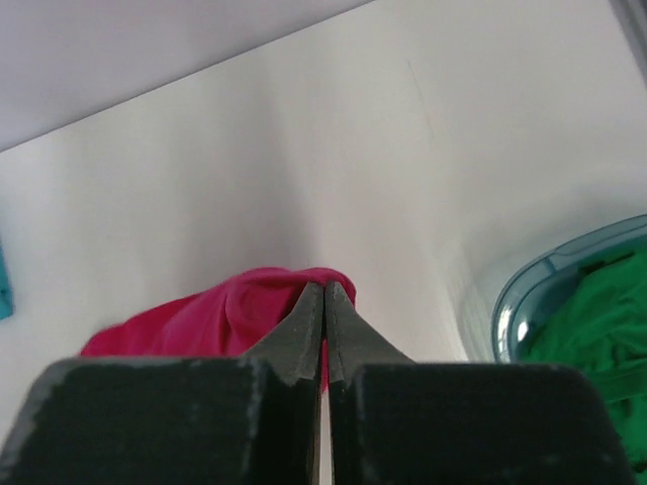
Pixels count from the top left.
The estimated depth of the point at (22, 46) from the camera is 41 cm.
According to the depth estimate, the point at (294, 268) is 47 cm from the camera.
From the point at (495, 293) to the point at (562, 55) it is 28 cm.
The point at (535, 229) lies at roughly 43 cm from the camera.
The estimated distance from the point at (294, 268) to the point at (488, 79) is 32 cm.
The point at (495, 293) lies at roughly 42 cm from the camera.
